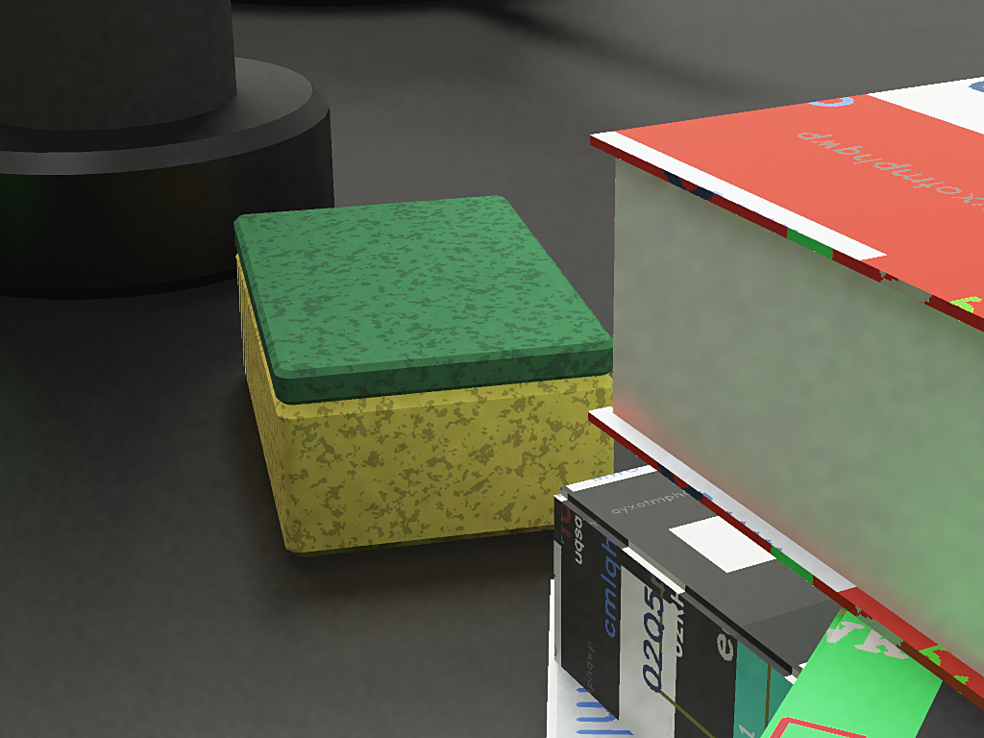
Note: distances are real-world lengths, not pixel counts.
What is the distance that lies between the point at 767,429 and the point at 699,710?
0.227 feet

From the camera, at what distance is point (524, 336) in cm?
29.9

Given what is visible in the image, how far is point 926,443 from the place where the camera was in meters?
0.14

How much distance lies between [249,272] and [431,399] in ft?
0.19

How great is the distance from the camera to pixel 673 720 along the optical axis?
0.23 meters

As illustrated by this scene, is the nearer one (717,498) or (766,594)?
(717,498)

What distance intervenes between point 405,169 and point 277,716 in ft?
0.91

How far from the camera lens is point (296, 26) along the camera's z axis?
2.298 feet

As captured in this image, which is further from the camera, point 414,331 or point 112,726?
point 414,331

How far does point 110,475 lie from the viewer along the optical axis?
1.088 feet

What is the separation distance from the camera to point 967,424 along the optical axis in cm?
13.4

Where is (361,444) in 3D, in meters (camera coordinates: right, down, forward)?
(-0.021, 0.012, 0.293)

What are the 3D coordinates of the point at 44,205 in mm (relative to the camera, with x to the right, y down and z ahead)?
(-100, -37, 406)

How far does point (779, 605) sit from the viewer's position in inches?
8.37

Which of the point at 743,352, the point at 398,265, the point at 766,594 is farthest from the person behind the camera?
the point at 398,265

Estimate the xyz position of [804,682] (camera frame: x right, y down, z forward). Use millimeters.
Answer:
(24, 24, 140)

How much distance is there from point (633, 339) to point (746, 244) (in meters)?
0.02

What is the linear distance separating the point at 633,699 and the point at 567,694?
1.4 centimetres

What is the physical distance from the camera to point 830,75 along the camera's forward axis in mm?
613

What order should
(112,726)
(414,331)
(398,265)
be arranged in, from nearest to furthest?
(112,726) → (414,331) → (398,265)

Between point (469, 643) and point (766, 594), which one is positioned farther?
point (469, 643)

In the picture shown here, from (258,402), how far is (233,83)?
13.9 cm

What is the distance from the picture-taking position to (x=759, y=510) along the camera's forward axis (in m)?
0.16
